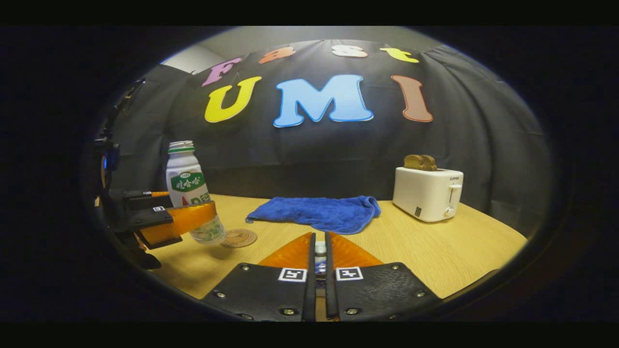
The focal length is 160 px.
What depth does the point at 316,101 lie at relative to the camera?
0.522m

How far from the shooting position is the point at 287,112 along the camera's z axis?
0.551m

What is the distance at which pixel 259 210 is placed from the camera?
0.464 meters

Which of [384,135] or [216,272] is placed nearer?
[216,272]

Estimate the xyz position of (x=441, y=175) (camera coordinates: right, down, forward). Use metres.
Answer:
(0.295, -0.006, 0.254)

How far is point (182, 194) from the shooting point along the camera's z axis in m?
0.149

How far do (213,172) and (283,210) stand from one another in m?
0.473

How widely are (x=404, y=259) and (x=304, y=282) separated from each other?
9.10 inches

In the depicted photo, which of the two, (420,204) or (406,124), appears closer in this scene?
(420,204)

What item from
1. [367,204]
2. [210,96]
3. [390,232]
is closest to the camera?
[390,232]

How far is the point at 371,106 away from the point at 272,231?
0.571 meters

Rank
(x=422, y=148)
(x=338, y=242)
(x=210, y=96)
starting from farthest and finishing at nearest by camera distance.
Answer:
(x=210, y=96)
(x=422, y=148)
(x=338, y=242)

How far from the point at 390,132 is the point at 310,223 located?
0.450 m

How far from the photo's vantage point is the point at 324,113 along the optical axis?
52.2 centimetres

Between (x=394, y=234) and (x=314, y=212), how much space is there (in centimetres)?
23.3

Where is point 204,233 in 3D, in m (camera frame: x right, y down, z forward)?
(-0.151, 0.090, 0.167)

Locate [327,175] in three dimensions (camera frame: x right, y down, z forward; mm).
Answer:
(63, -9, 567)

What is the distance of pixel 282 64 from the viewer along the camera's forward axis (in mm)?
562

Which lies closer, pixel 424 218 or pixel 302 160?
pixel 424 218

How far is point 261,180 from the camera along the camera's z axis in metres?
0.624

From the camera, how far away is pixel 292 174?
59.2 centimetres

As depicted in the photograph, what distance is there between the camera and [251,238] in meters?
0.296

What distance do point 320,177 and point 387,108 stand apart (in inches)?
15.65
